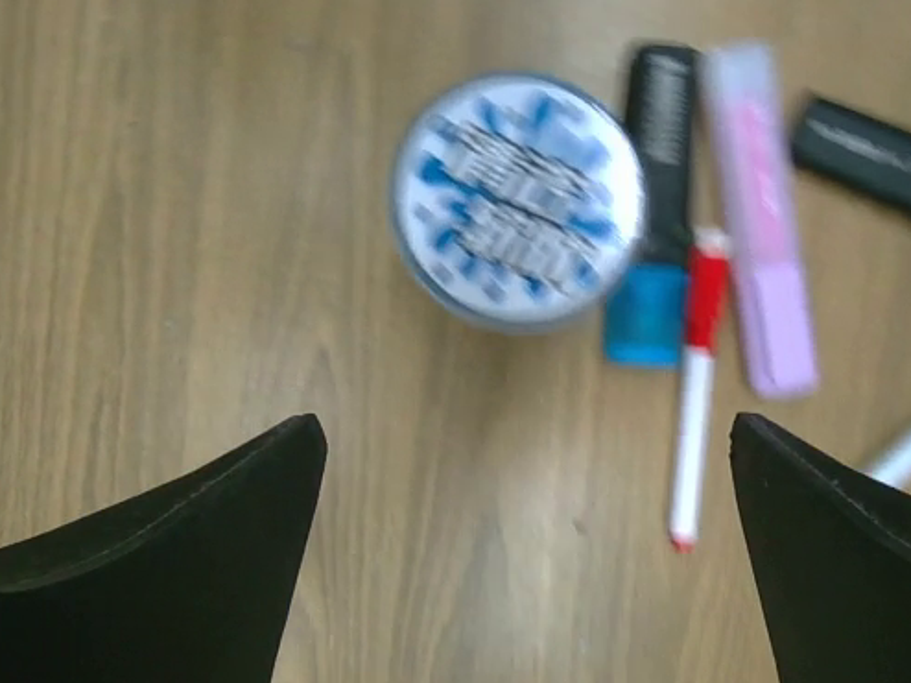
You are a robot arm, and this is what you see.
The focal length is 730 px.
Along the tool axis, the blue splash-patterned lid at pixel column 517, row 176 sits beyond the tool tip by 0.065 meters.
The approach depth from the fingertips to the pale pink bar-shaped highlighter at pixel column 738, row 74 is about 0.137 meters.
To bring the tool in line with the pale pink bar-shaped highlighter at pixel column 738, row 74, nudge it right.
Relative to the jaws, the side-to-side position of the blue splash-patterned lid at pixel column 517, row 176 is 0.002 meters left.
